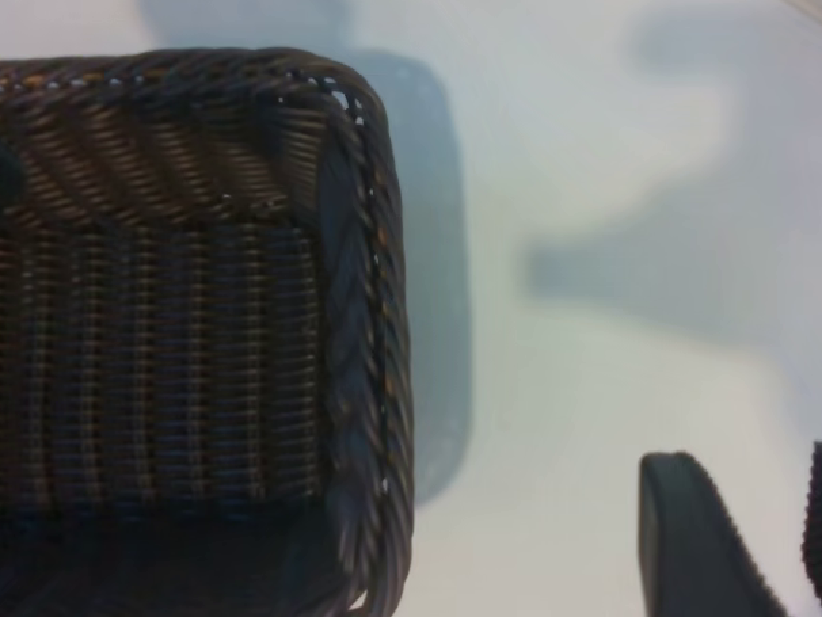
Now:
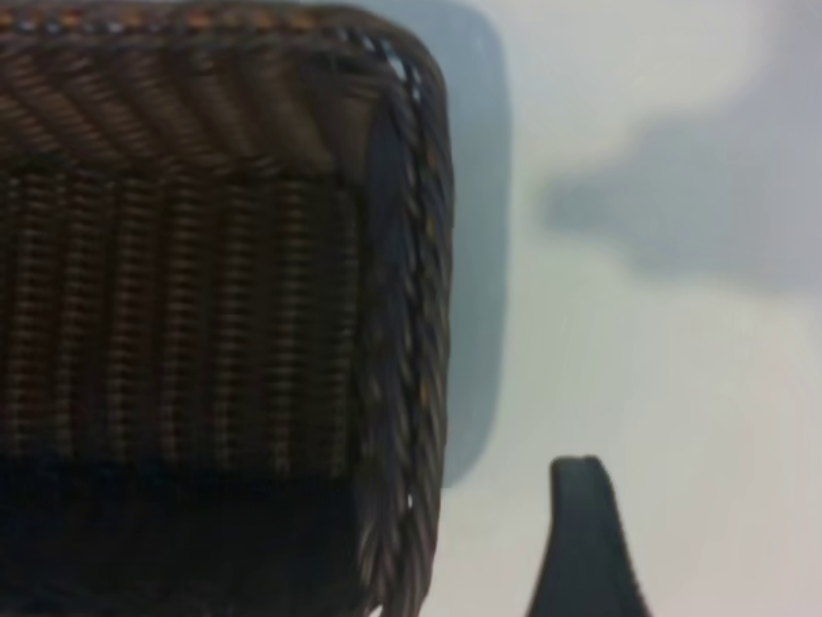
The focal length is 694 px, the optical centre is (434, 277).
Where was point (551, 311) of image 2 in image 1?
[515, 384]
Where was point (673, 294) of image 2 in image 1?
[630, 371]
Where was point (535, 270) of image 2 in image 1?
[500, 344]
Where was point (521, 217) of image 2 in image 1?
[487, 293]
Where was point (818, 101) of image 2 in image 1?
[761, 194]
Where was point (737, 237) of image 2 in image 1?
[689, 318]
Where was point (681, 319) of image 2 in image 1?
[638, 395]
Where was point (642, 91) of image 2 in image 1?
[600, 180]
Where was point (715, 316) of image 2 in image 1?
[669, 393]
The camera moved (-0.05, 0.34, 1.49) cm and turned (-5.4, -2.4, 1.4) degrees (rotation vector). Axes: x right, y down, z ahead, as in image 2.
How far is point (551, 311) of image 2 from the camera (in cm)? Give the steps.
Same point in image 1: (515, 384)
Lens distortion: small
Without the rotation = (515, 384) rotated by (5.4, 2.4, -1.4) degrees = (545, 316)
Shift in x = 545 - 551 = -6 px, too small to triangulate
Estimated depth: about 32.8 cm
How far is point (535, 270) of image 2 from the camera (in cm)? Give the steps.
Same point in image 1: (500, 344)
Lens distortion: small
Without the rotation = (500, 344) rotated by (5.4, 2.4, -1.4) degrees = (530, 277)
Shift in y = 277 - 270 = 7 px, too small to triangulate
Estimated depth: about 33.0 cm
